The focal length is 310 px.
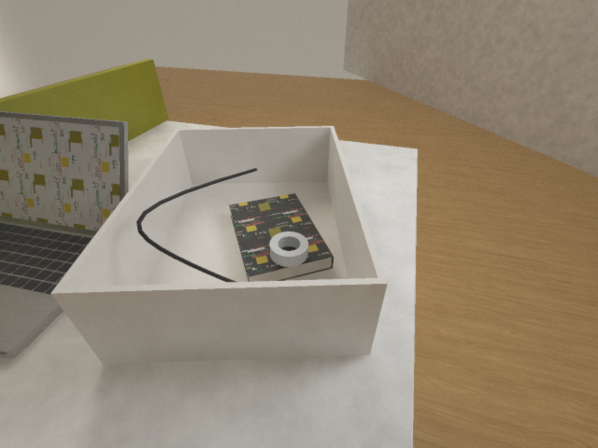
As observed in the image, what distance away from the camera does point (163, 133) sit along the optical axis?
0.899 m

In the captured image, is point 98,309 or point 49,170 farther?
point 49,170

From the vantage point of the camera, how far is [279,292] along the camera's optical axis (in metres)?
0.287

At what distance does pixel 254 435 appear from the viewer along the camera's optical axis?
29.4 cm

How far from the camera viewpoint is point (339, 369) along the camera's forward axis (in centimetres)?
34.4

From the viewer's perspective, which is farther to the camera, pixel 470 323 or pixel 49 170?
pixel 470 323

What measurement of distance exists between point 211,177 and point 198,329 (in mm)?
401

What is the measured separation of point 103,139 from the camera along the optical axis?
47.5cm

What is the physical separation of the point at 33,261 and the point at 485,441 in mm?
1196

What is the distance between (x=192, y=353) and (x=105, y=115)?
0.693m

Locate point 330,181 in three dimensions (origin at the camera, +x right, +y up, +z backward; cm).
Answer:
(6.2, 8.4, -61.8)

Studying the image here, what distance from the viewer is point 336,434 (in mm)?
294

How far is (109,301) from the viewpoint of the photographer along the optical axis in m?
0.286

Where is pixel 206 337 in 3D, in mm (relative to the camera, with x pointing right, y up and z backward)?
(-96, -118, -325)

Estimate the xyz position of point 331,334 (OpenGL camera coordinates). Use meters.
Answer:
(0.034, -0.117, -0.330)

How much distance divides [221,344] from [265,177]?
394 millimetres

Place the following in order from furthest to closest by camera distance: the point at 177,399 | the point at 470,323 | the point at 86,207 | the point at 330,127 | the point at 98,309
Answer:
the point at 470,323 > the point at 330,127 > the point at 86,207 > the point at 177,399 > the point at 98,309

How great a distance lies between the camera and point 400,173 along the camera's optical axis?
0.701 metres

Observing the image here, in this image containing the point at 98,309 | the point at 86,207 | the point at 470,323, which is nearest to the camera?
the point at 98,309

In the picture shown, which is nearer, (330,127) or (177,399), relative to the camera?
(177,399)

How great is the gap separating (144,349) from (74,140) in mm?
355

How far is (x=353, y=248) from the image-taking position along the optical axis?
401 millimetres

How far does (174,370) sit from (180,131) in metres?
0.426
